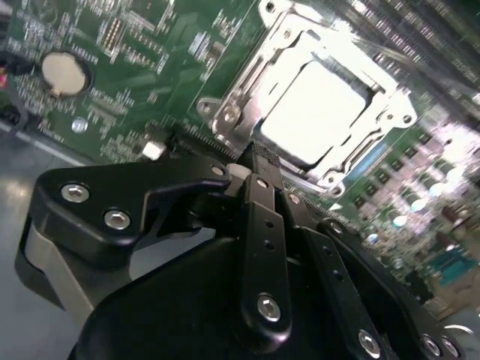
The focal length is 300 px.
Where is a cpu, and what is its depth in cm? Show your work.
Location: (315, 112)
Edge pixels: (287, 152), (342, 80)
Span in the image = √((342 − 287)² + (152 − 80)²) = 91 px
Actual span ≈ 4.6 cm
Depth = focal length × actual span / span in the image = 300 × 4.6 / 91 = 15.2 cm
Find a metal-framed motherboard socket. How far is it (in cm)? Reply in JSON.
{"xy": [225, 112], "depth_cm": 15.5}
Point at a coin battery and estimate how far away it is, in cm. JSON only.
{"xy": [64, 71], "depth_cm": 14.3}
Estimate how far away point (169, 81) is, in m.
0.15
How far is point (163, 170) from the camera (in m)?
0.10
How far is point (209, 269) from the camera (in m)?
0.08
